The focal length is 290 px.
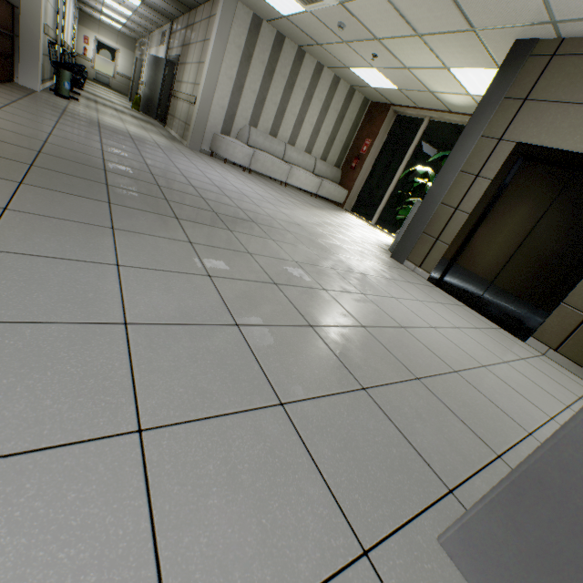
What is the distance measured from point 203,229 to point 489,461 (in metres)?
2.47

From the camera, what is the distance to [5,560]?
21.2 inches

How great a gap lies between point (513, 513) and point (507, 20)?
5.35m

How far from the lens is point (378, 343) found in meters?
1.95

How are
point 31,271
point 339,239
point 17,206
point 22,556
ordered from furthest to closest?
1. point 339,239
2. point 17,206
3. point 31,271
4. point 22,556

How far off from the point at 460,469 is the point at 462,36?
19.0 feet

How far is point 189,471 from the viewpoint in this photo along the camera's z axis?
79cm

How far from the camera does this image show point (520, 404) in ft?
6.54

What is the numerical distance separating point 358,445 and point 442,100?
834 cm

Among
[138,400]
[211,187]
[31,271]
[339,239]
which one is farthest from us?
[339,239]

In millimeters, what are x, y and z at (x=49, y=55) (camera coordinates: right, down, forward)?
(-5756, -5626, 6938)

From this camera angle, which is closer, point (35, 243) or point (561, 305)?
point (35, 243)

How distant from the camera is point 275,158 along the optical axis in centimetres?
804

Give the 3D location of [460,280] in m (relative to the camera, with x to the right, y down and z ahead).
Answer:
(2.52, -0.17, 4.34)

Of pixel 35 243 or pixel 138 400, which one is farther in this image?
pixel 35 243

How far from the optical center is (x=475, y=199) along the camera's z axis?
13.6 ft

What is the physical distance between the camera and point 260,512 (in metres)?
0.78

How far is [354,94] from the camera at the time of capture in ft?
29.5

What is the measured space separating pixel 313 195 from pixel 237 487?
10.2m

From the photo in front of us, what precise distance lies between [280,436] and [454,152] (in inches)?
196

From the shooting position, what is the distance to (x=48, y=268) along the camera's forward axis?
1294 mm

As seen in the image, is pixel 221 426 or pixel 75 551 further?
pixel 221 426

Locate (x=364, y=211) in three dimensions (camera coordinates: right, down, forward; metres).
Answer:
(2.37, -2.58, 9.42)
